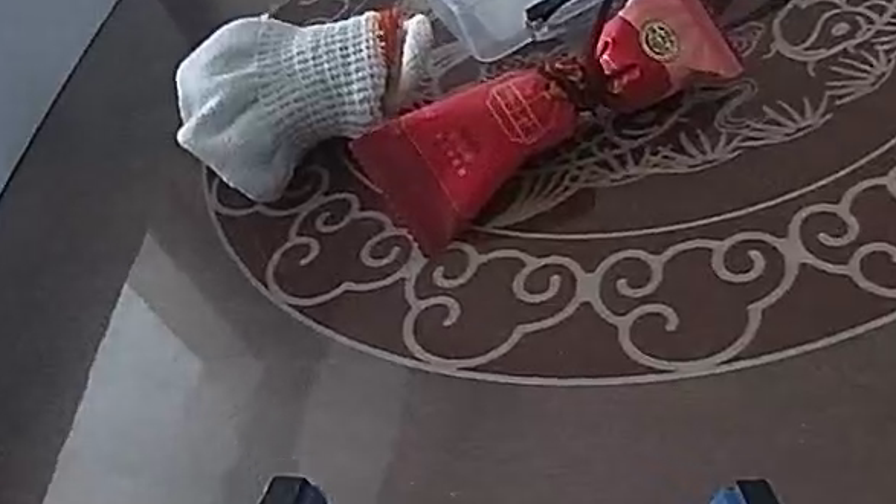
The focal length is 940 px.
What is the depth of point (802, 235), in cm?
25.8
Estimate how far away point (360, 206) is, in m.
0.32
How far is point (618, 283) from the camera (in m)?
0.27
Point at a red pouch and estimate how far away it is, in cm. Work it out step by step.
Pixel: (438, 161)
Endpoints: (385, 202), (557, 84)
Apparent span = √((557 − 385)² + (202 − 84)²) = 209 px
True span ≈ 6.6 cm
Depth = focal length × true span ÷ apparent span = 940 × 6.6 ÷ 209 = 29.7 cm
